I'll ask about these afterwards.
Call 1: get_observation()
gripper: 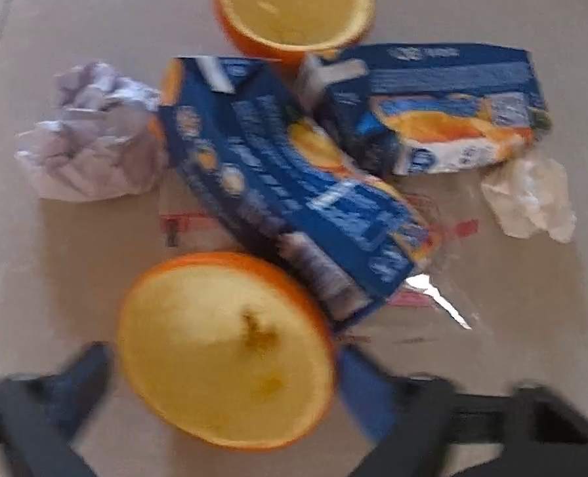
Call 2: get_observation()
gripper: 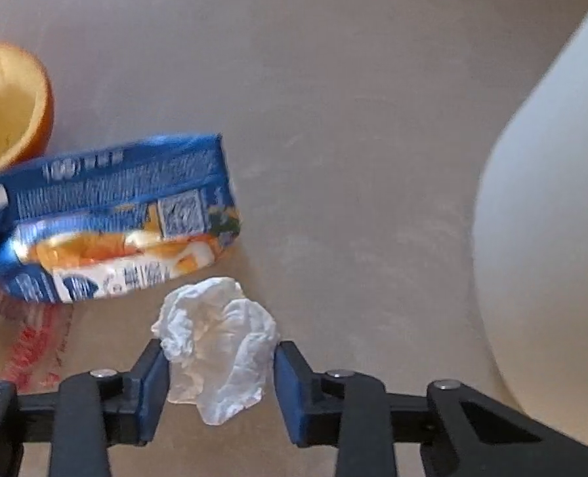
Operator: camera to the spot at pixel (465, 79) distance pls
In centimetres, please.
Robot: 26.3 centimetres
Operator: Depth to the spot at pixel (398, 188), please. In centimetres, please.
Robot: 23.6 centimetres
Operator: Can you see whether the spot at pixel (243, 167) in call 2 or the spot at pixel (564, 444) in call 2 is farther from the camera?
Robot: the spot at pixel (243, 167) in call 2
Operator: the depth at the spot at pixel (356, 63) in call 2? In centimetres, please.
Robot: 25.7 centimetres
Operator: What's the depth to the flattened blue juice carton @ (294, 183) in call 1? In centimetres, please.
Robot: 16.6 centimetres
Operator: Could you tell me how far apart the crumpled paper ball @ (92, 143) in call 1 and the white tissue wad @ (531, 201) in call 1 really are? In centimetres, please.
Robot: 19.8 centimetres
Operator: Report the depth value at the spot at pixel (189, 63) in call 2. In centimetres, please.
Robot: 24.6 centimetres
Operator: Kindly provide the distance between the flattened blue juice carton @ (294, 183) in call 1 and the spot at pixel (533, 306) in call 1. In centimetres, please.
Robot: 13.5 centimetres
